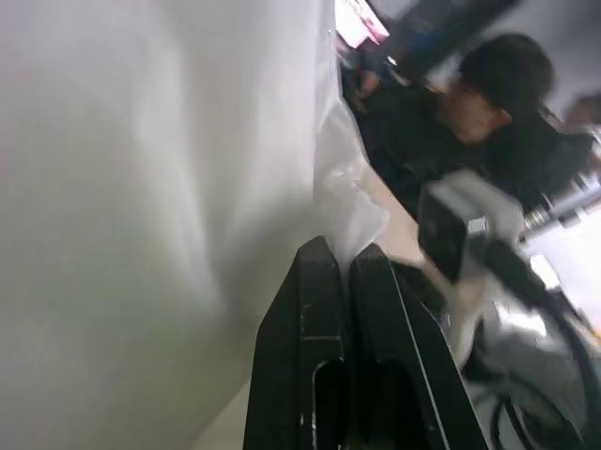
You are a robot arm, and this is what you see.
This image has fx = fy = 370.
Range to pixel column 474, row 211? Report lengths in centimeters. No need to be exact. Reply in plain English.
Answer: It's roughly 16 centimetres from the lens.
Give me the range from the camera to pixel column 324, row 311. Report lengths in centimeters. No need to be exact. Reply in plain English.
Answer: It's roughly 6 centimetres from the lens.
Depth-wise, which is further back, pixel column 454, row 286 or pixel column 519, row 268? Reply in plain English.
Answer: Farther: pixel column 454, row 286
Are the camera and pixel column 260, row 333 separated by more than 4 centimetres?
Answer: yes
